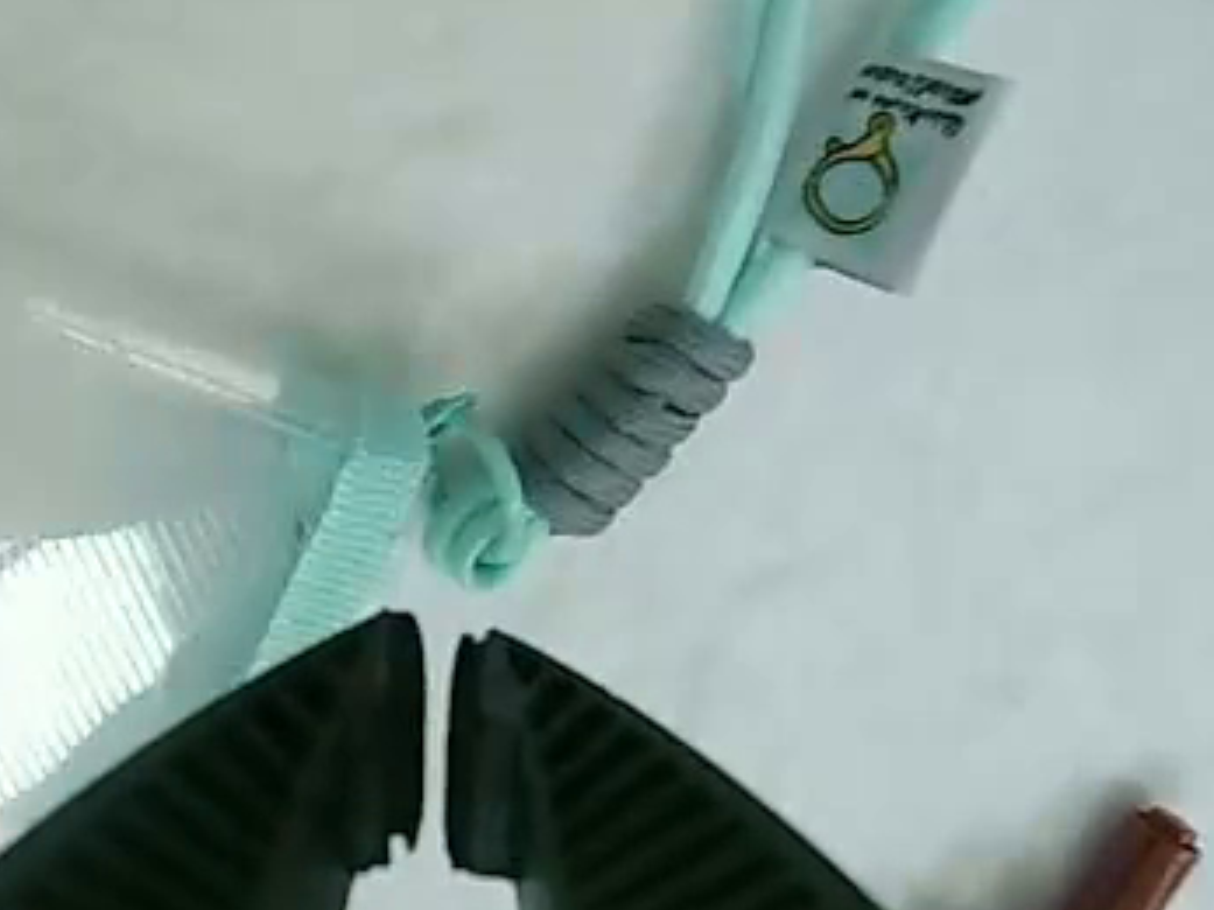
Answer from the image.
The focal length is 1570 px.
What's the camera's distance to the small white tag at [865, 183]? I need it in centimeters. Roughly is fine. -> 21 cm
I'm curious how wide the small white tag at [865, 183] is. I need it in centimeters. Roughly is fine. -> 2 cm
